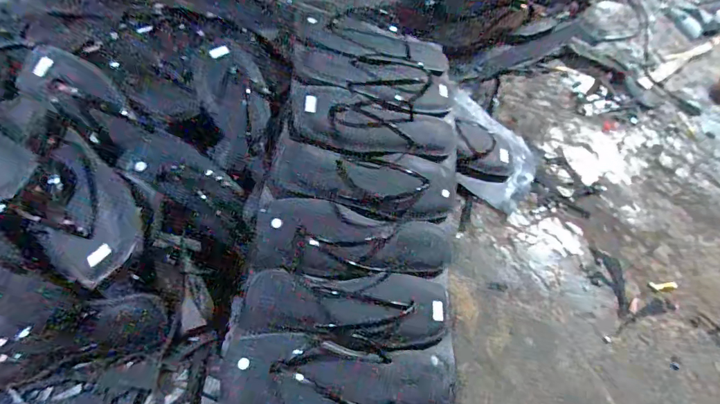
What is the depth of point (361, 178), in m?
0.584
